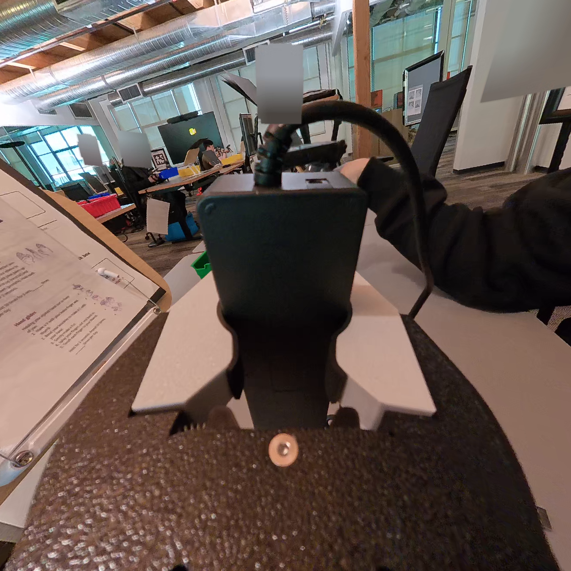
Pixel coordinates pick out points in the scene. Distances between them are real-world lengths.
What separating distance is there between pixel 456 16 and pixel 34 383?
20.910 ft

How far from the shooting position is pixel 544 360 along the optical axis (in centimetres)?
27.7

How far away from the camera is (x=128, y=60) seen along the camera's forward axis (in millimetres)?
4637

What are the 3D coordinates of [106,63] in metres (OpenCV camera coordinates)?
(-3.425, -4.245, 4.587)

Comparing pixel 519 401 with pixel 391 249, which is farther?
pixel 391 249

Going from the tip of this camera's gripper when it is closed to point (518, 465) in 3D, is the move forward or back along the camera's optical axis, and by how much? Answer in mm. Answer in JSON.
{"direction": "back", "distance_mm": 101}

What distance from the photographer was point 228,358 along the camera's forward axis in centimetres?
7.4

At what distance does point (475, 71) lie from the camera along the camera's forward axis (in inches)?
111.67

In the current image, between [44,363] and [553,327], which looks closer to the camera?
[44,363]

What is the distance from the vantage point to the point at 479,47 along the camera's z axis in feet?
8.909

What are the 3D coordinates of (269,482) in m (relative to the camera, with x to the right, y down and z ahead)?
(-0.003, 0.037, 0.045)

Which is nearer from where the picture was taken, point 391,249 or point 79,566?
point 79,566

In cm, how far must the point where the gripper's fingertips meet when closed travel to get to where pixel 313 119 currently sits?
9.4

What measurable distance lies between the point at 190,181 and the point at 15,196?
2980 millimetres

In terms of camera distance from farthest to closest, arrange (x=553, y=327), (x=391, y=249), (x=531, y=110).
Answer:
(x=531, y=110) > (x=553, y=327) > (x=391, y=249)

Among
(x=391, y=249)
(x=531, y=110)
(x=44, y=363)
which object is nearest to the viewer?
(x=44, y=363)

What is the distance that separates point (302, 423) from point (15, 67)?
8.282 m

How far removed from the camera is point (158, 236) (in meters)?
3.881

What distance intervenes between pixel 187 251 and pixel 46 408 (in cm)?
310.2

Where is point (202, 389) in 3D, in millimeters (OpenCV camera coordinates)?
(-23, 28, 65)

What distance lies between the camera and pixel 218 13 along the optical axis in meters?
4.150

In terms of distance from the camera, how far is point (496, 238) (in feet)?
1.080

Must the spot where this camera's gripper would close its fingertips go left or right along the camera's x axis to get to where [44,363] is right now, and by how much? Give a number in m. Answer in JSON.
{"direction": "left", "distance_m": 0.242}

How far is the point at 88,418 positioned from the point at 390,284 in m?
0.471

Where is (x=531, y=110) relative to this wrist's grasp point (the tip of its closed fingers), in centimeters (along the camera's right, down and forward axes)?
(281.9, -199.2, 259.8)

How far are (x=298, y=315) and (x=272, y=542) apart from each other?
56 mm

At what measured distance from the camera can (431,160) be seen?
1.063 metres
